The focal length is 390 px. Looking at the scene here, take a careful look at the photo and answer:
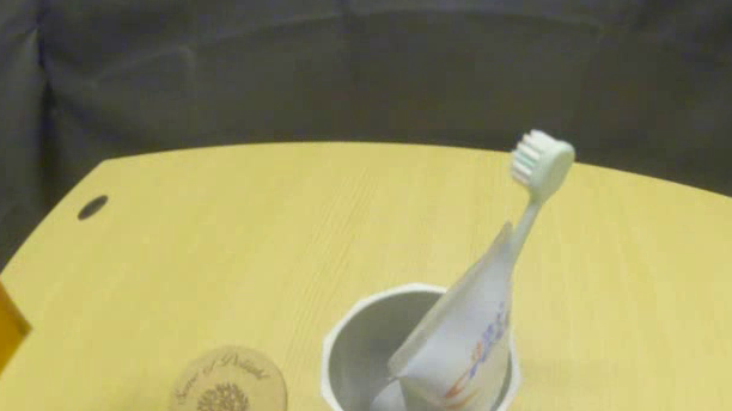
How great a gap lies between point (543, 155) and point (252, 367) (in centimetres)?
23.4

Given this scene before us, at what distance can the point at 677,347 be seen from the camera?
7.87 inches

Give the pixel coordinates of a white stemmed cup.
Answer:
(418, 387)

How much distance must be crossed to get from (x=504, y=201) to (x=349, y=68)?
31.8 centimetres

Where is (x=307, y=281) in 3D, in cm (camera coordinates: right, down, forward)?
(-4.7, 6.7, 30.3)

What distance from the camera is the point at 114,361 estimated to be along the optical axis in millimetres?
256

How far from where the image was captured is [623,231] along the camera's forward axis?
312 mm

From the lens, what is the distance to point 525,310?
0.252 m

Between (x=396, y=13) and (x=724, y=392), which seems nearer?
(x=724, y=392)

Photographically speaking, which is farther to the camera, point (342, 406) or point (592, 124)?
point (592, 124)

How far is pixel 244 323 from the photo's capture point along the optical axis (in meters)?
0.275

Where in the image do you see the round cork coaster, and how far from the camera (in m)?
(227, 403), 0.215 m

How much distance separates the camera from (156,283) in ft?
1.066

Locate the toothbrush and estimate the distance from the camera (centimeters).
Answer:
(541,165), 10.7 centimeters

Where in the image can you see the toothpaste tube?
(457,347)

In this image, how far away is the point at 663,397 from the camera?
0.558ft

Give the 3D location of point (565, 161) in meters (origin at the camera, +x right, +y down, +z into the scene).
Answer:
(0.060, -0.019, 0.109)

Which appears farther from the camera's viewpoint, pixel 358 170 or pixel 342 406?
pixel 358 170

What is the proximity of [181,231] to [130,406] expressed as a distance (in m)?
0.216

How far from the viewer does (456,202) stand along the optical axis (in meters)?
0.370

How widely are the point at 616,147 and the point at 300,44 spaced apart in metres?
0.475

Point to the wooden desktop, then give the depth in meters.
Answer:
(654, 363), 0.193 meters
